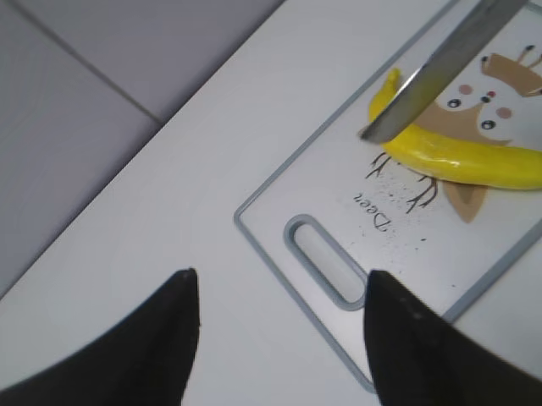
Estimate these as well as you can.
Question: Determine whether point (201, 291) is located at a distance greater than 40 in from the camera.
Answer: no

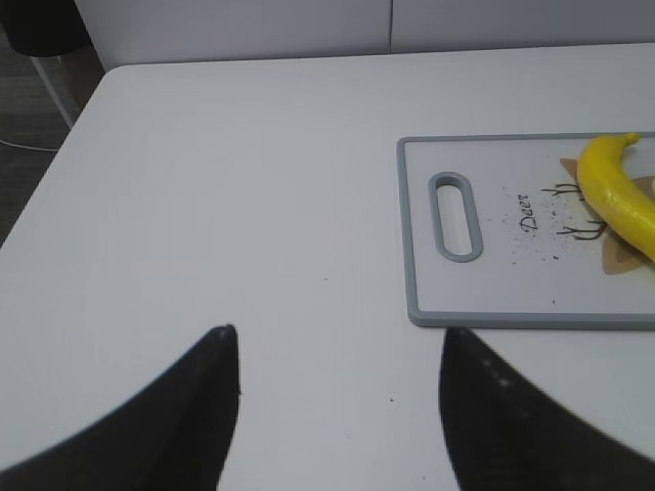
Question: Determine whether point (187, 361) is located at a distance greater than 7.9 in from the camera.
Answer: no

